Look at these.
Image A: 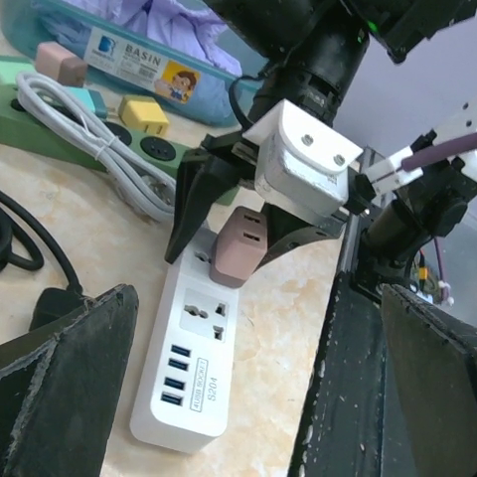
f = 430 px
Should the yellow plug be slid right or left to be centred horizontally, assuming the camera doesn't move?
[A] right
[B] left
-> [A]
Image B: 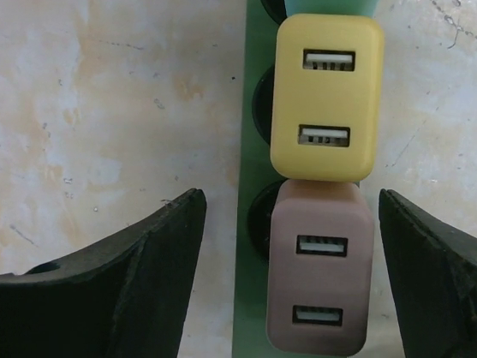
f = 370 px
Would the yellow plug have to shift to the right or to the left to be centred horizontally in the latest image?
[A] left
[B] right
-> [A]
